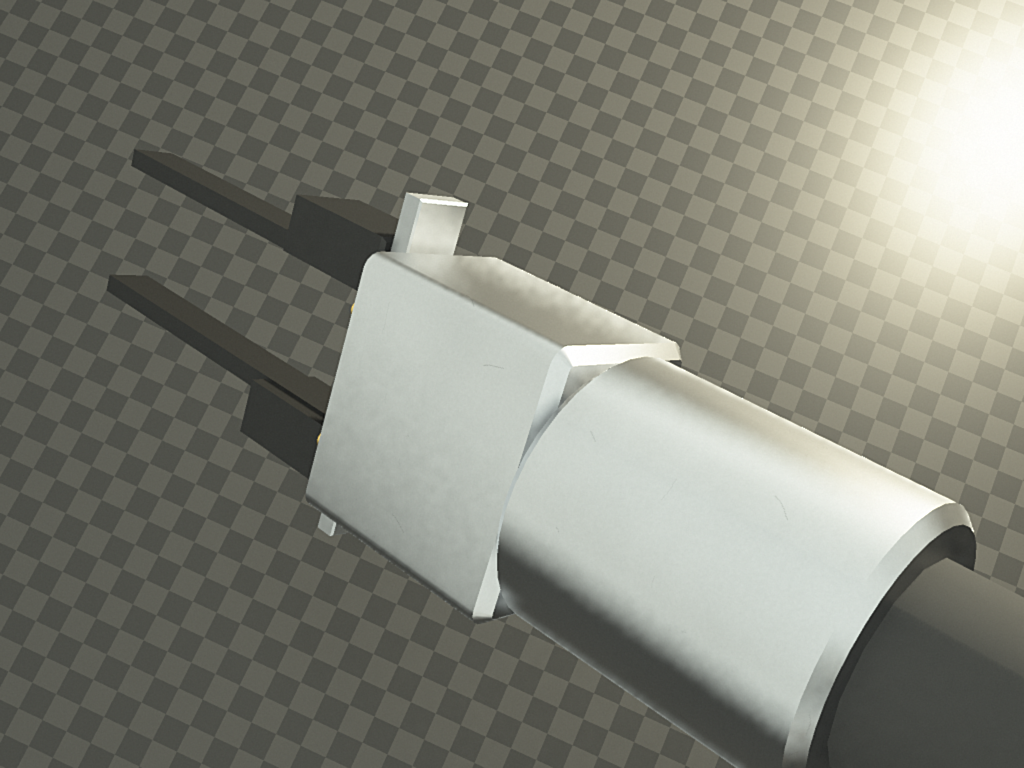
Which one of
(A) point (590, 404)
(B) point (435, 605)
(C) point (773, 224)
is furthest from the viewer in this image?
(C) point (773, 224)

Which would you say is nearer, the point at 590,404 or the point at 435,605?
the point at 590,404

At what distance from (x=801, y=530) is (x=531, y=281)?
0.355ft

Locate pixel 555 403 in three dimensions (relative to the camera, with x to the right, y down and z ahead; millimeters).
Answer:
(9, 4, 255)

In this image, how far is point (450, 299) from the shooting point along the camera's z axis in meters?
0.270

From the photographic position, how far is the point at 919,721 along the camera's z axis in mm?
209

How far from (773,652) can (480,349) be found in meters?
0.089

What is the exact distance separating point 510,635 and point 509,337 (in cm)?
33.0

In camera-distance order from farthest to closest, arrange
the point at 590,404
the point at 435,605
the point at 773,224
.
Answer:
the point at 773,224 > the point at 435,605 > the point at 590,404

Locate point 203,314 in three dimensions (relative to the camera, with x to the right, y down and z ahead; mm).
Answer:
(-92, -21, 371)

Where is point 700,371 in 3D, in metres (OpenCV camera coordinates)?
(0.090, -0.006, 0.600)

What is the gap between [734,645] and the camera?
219mm

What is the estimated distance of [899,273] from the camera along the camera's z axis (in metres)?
0.614

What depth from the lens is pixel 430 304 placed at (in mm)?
273

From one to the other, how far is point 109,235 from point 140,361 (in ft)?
0.225

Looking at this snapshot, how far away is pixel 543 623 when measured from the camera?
0.840ft

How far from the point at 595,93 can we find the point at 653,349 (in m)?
0.390

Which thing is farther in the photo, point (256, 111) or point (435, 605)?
point (256, 111)

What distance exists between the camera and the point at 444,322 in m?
0.270

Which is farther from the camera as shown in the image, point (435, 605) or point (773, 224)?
point (773, 224)

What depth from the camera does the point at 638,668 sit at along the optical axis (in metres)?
0.236

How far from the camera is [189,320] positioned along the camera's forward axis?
0.362m

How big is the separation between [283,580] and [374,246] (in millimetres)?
305
